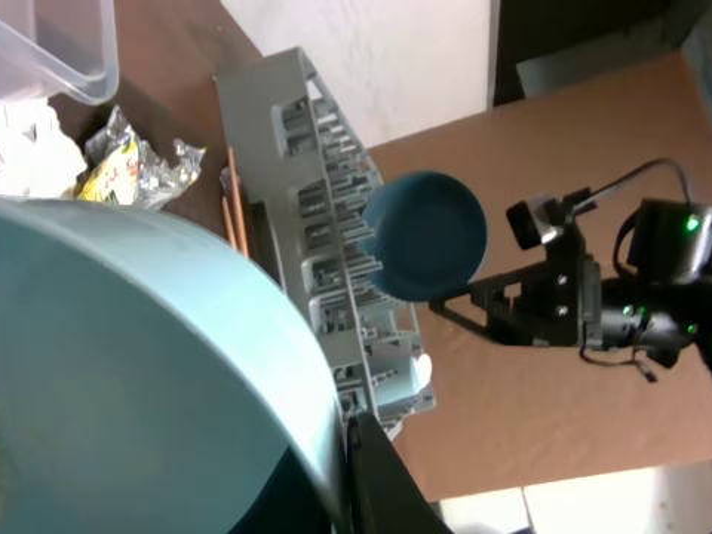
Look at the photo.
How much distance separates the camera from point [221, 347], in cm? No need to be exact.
7cm
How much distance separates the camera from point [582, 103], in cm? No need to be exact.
107cm
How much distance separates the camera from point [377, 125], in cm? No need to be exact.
105cm
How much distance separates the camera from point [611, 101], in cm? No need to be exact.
105cm
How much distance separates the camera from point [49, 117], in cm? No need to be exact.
24cm
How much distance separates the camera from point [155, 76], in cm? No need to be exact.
41cm
